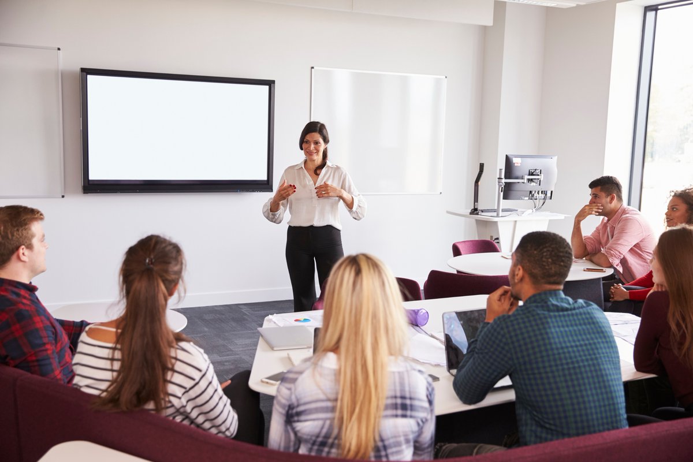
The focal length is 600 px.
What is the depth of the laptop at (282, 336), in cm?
252.7
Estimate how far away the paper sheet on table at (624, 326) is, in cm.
290.0
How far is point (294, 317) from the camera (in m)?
2.837
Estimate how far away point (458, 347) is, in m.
2.270
